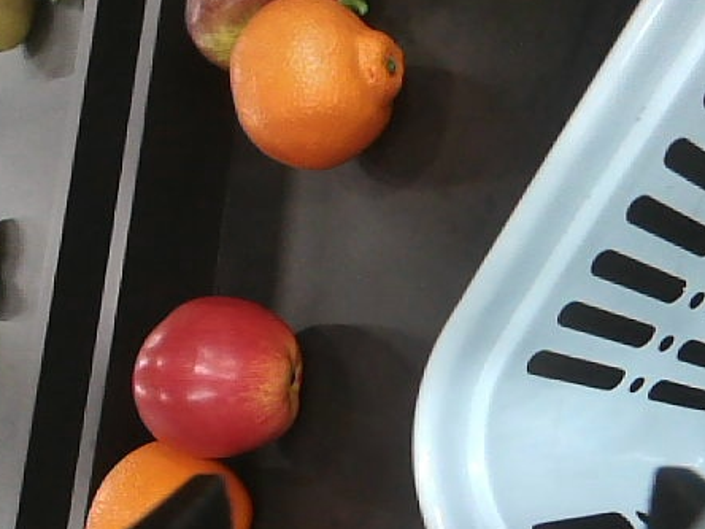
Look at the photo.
> From fingertips to the apple at (216, 375), what's the distance (meters)? Answer in JSON.
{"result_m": 0.321}
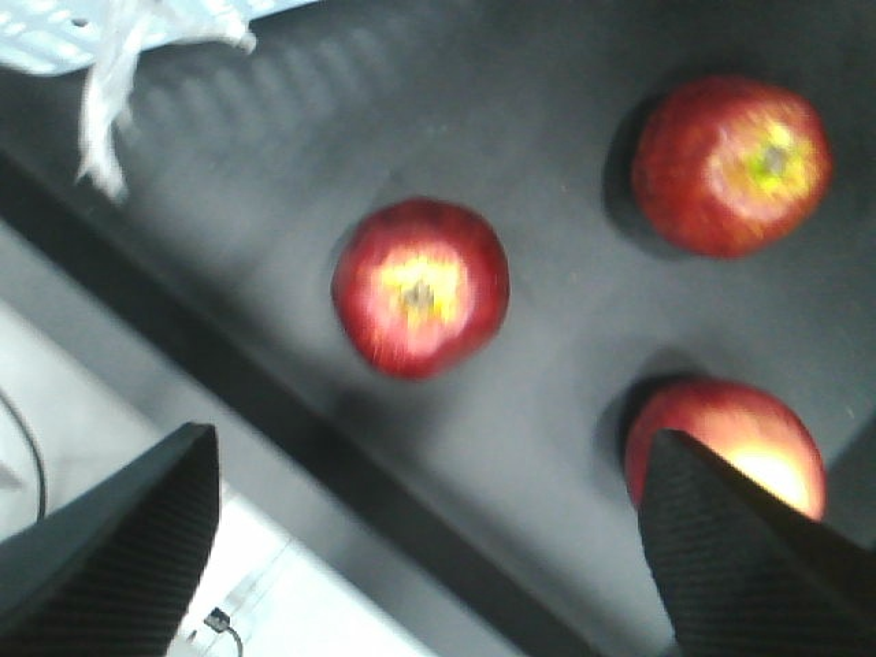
> From fingertips to the apple at (731, 163), what's the distance (meters)? Answer in JSON.
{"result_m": 0.199}
